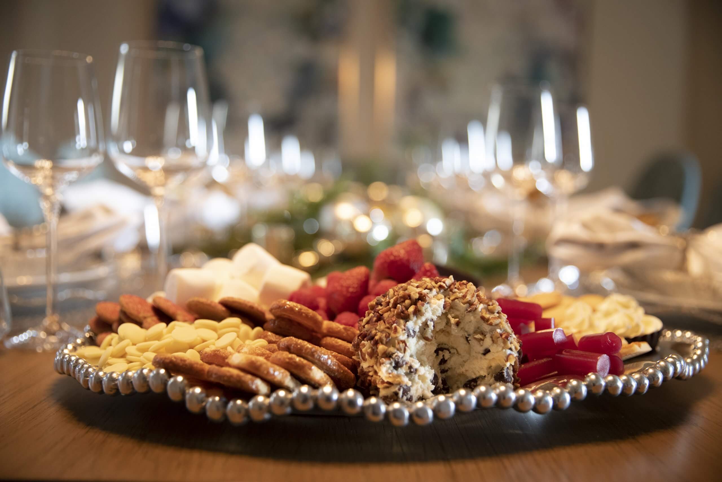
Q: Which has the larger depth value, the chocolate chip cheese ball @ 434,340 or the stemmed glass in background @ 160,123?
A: the stemmed glass in background
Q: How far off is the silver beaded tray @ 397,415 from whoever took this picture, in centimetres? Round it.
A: approx. 53cm
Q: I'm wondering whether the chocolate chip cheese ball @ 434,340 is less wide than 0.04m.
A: nope
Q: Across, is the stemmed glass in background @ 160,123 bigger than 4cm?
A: yep
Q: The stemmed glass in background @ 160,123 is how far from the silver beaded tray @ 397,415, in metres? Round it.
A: approx. 0.45m
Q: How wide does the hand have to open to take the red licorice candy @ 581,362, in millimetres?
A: approx. 15mm
